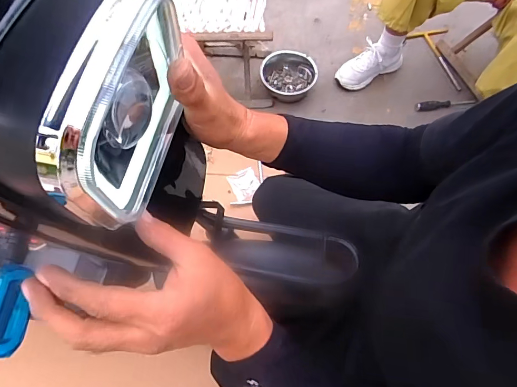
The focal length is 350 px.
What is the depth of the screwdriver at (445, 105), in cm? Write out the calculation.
Opposite edges: (414, 107), (476, 102)
True size across the view ≈ 20.5 cm
Size in the image = √((476 - 414)² + (107 - 102)²) = 62 px
Depth = focal length × true size / size in the image = 350 × 20.5 / 62 = 115.7 cm
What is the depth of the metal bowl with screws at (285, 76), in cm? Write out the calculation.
Opposite edges: (259, 74), (318, 74)
True size across the view ≈ 19.4 cm
Size in the image = 318 - 259 = 59 px
Depth = focal length × true size / size in the image = 350 × 19.4 / 59 = 115.1 cm
